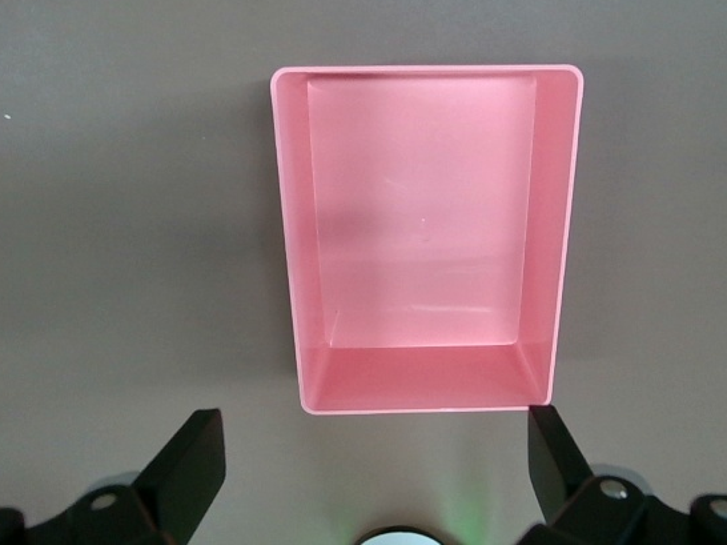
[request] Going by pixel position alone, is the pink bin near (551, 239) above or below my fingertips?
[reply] Above
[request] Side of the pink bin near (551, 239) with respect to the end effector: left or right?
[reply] Right
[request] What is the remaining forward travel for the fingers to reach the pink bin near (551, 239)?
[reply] 0.31 meters
